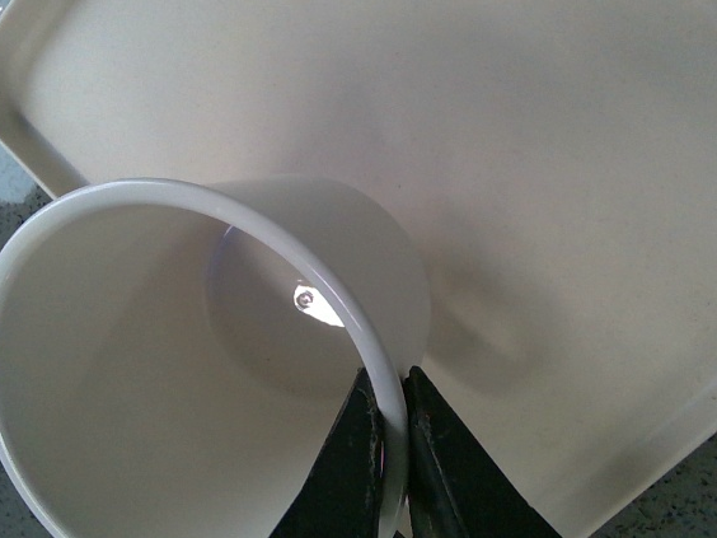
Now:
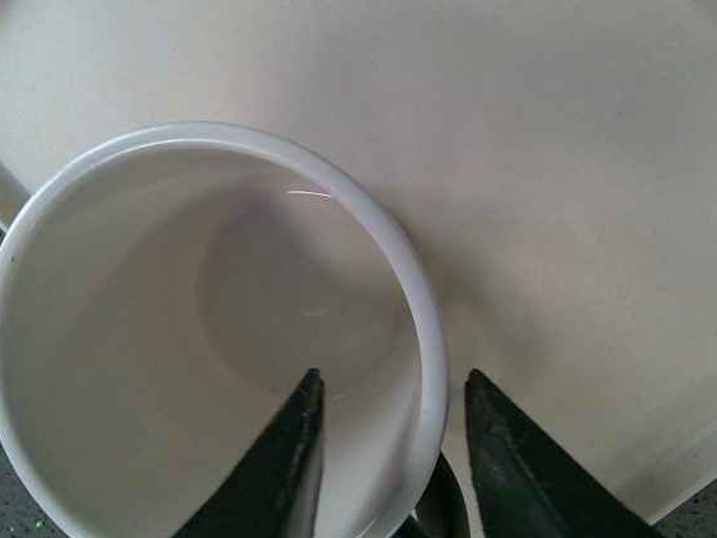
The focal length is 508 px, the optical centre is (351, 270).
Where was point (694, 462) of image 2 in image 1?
[714, 405]
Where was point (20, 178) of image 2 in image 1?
[81, 170]
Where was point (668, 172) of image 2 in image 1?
[673, 135]
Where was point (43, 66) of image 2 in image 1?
[101, 69]
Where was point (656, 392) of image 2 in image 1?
[674, 342]
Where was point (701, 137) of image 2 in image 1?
[702, 101]
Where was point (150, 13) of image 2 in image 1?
[196, 17]
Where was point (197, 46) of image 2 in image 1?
[238, 43]
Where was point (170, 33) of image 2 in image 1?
[214, 34]
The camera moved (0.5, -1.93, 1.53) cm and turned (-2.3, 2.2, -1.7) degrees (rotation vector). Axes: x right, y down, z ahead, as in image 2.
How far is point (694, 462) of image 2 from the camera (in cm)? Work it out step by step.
Same point in image 1: (714, 405)
Lens distortion: small
Corrected for the turn = (714, 405) rotated by (2.3, -2.2, 1.7) degrees = (678, 390)
Shift in y = 390 - 462 = -72 px
Pixels from centre = 390 - 270 = 120 px
Depth = (focal length * move down - pixels from centre * move ahead) / shift = (508 * (-1.93) - 120 * 1.53) / (-72) = (-980.44 - 183.6) / (-72) = -1164.04 / (-72) = 16.2 cm
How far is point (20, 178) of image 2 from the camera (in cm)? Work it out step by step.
Same point in image 1: (81, 170)
Lens distortion: small
Corrected for the turn = (81, 170) rotated by (2.3, -2.2, 1.7) degrees = (56, 138)
Shift in y = 138 - 178 = -40 px
Pixels from centre = 138 - 270 = -132 px
Depth = (focal length * move down - pixels from centre * move ahead) / shift = (508 * (-1.93) - (-132) * 1.53) / (-40) = (-980.44 - (-201.96)) / (-40) = -778.48 / (-40) = 19.5 cm
